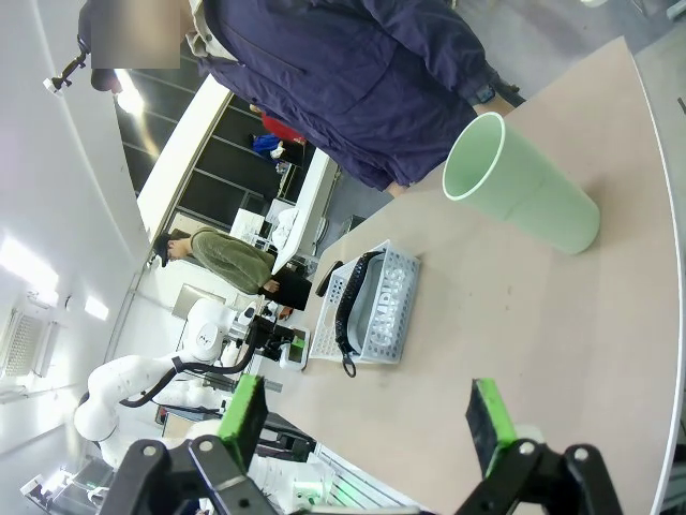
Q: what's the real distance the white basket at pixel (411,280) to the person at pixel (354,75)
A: Roughly 39.4 cm.
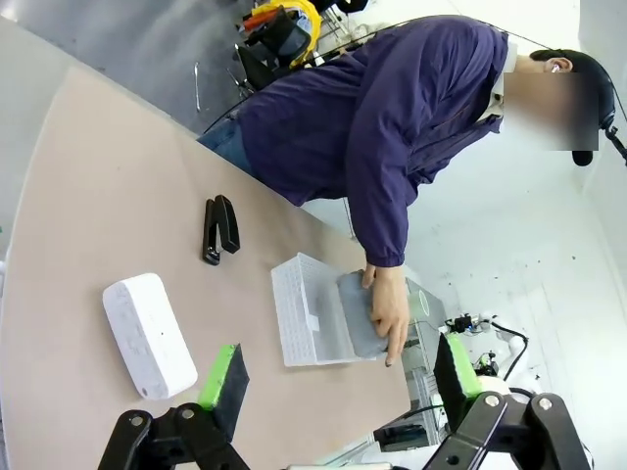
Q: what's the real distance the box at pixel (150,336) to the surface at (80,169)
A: Roughly 23.9 cm.
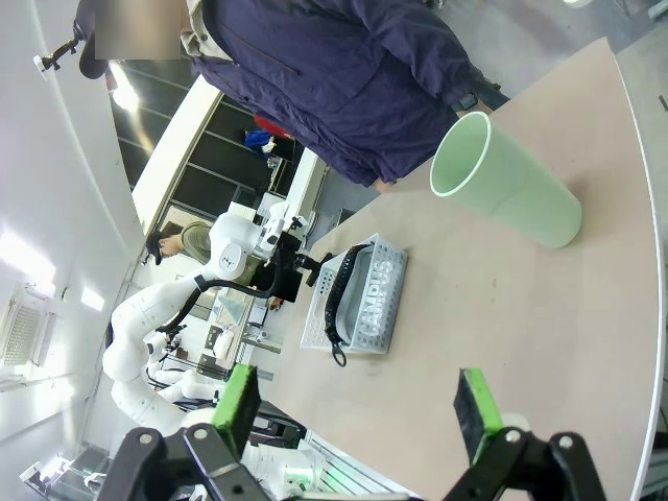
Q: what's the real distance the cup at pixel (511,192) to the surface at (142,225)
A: Roughly 610.4 cm.
